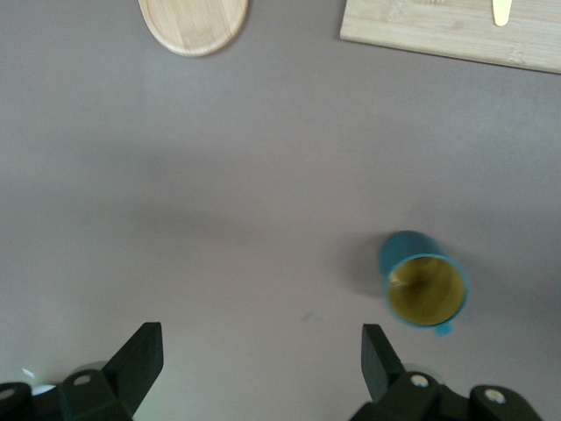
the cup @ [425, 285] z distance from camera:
41.1 cm
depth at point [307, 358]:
49.6 cm
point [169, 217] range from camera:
48.7 cm
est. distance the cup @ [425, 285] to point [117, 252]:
44.0 cm
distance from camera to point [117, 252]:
51.6 cm
